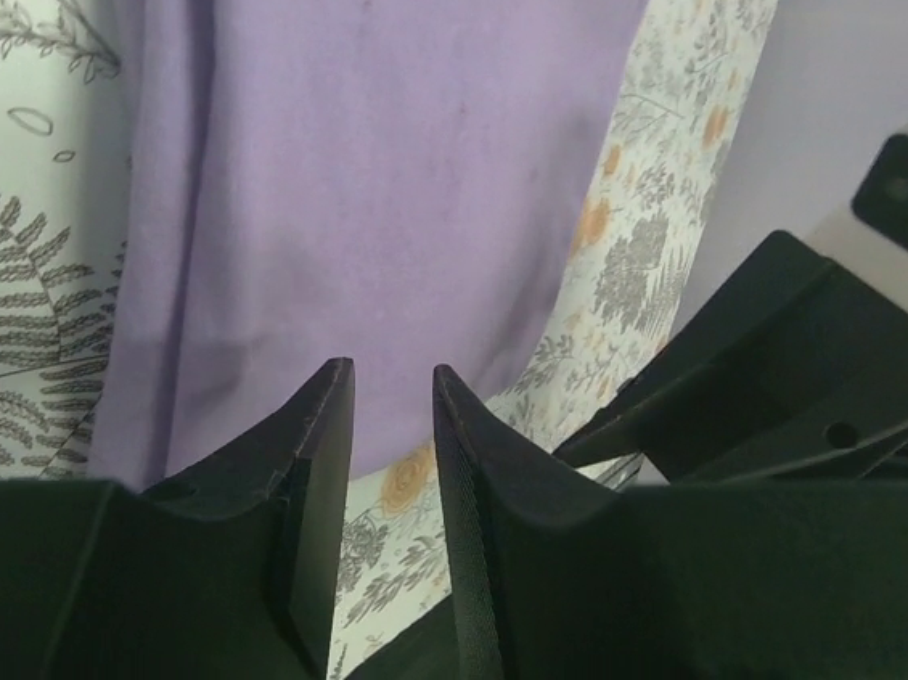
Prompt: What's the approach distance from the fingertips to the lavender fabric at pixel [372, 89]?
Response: about 6.3 centimeters

